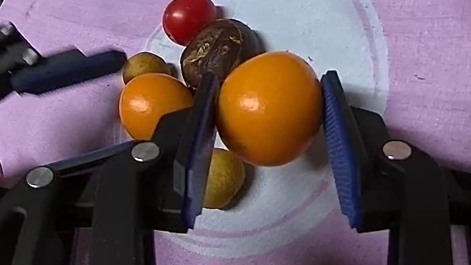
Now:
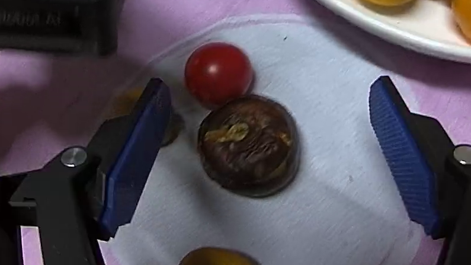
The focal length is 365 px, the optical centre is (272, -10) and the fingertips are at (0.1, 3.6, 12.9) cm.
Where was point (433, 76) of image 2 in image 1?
out of view
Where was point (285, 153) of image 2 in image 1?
[237, 49]
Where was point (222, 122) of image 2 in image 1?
[192, 49]
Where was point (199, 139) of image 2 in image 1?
[180, 68]
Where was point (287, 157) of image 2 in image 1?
[239, 52]
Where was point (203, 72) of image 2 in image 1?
[172, 19]
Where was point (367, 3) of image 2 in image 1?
out of view
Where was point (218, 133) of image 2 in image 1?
[190, 57]
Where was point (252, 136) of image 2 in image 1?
[211, 47]
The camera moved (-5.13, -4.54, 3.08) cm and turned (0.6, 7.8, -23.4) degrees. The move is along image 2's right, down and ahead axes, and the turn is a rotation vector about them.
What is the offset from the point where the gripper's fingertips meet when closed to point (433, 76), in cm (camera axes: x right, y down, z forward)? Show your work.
In image 1: out of view, so can't triangulate
Estimated depth: about 16.1 cm
Right of the camera: about 7.8 cm
Down from the camera: about 4.2 cm
Offset = (right, down, depth) - fingertips = (7.8, 4.2, 16.1) - (0.1, 3.6, 12.9) = (7.7, 0.6, 3.2) cm
Between the fingers? no
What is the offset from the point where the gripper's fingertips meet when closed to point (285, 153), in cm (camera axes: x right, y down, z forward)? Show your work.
In image 1: (237, 49)
Lens distortion: too large to triangulate
Estimated depth: about 12.7 cm
Right of the camera: about 0.5 cm
Down from the camera: about 6.1 cm
Offset = (right, down, depth) - fingertips = (0.5, 6.1, 12.7) - (0.1, 3.6, 12.9) = (0.4, 2.5, -0.2) cm
Between the fingers? no
